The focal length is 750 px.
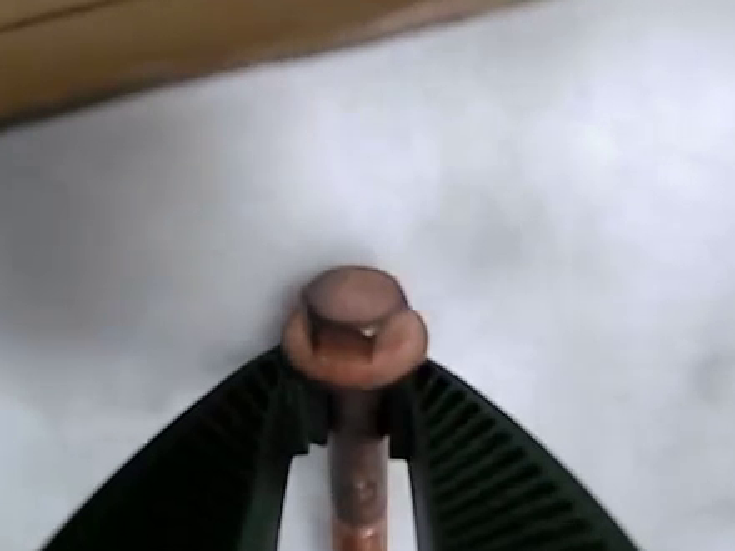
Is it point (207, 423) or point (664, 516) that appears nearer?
point (207, 423)

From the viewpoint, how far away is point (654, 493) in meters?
0.140

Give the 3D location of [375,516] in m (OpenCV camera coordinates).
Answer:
(0.002, 0.043, 0.134)

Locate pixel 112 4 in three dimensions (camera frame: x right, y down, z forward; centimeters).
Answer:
(-3.5, -3.7, 10.4)

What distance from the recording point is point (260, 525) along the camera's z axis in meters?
0.098

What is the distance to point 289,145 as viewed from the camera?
0.367ft

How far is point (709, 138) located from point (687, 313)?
0.097 ft

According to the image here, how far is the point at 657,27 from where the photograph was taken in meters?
0.101

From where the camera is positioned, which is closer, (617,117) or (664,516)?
(617,117)

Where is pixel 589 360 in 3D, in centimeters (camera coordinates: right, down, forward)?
(3.8, 1.4, 12.7)

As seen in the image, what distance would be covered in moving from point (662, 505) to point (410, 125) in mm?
88

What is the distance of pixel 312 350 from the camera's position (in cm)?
11.5

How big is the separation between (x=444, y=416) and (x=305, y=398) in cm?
2.3

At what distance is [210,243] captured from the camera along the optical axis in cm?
12.1

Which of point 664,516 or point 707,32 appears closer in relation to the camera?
point 707,32

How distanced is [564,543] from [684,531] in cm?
7.1

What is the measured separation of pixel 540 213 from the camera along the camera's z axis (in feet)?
0.375

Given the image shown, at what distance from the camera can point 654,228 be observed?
11.5cm

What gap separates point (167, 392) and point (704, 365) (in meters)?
0.092

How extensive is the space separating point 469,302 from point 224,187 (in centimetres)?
4.3

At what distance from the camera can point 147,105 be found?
11.0 centimetres
